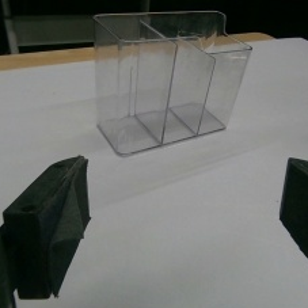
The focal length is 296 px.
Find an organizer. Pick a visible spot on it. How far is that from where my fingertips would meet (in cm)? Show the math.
Where the fingertips would meet: pixel (181, 182), depth ≈ 11.4 cm
Organizer: pixel (167, 75), depth ≈ 22.8 cm
Forward = object depth - fingertip depth = 22.8 - 11.4 = 11.4 cm
Right of the fingertips ≈ -0.1 cm
Down from the fingertips ≈ -7.5 cm
Total distance = sqrt(forward^2 + right^2 + down^2) = sqrt(11.4^2 + (-0.1)^2 + (-7.5)^2) = 13.6 cm
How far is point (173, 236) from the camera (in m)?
0.203
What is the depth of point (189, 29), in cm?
27.9
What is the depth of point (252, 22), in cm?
120.7
